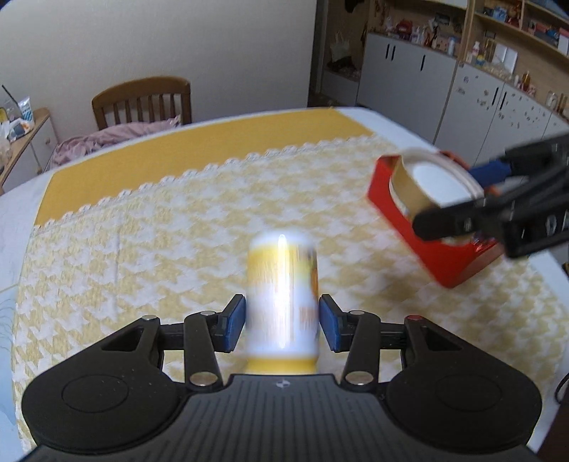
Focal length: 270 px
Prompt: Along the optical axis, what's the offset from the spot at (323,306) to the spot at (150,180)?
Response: around 0.235 m

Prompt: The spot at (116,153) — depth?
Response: around 0.424 m

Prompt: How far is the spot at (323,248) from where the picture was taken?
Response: around 0.292 m

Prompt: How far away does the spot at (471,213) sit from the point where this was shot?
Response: around 0.103 m

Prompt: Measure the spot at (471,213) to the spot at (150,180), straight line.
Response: around 0.399 m

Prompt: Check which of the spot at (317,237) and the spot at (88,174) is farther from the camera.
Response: the spot at (88,174)

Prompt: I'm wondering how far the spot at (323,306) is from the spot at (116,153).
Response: around 0.490 m

